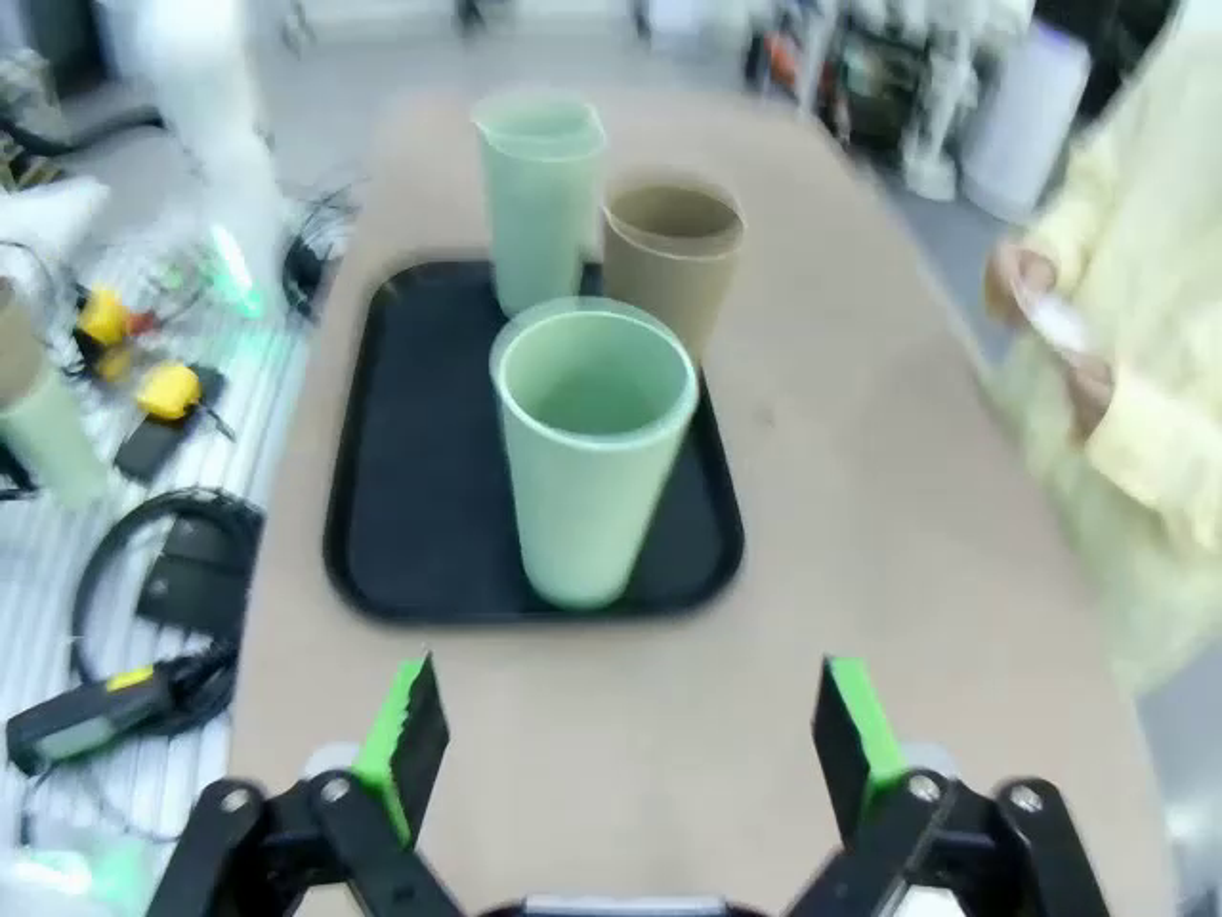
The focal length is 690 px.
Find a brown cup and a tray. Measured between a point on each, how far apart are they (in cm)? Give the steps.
Brown cup: at (673, 228), depth ≈ 43.3 cm
Tray: at (422, 530), depth ≈ 42.5 cm
Difference across the image ≈ 25.4 cm
Depth difference = 43.3 − 42.5 = 0.8 cm
Total distance = √(difference across the image² + depth difference²) = √(25.4² + 0.8²) = 25.4 cm
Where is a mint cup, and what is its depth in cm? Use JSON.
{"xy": [558, 172], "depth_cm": 43.0}
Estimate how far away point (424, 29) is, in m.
3.281
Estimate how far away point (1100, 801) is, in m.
0.349
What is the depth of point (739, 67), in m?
3.254
